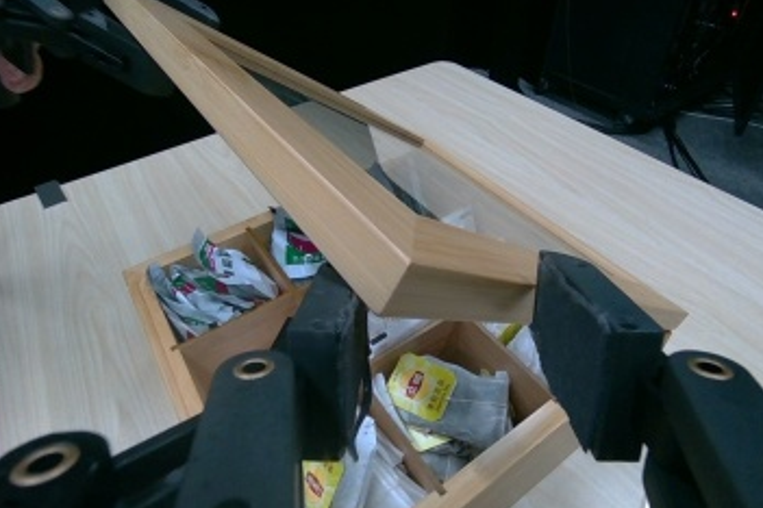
The physical width of the yellow packet near <422, 381> comes out to 31 mm.
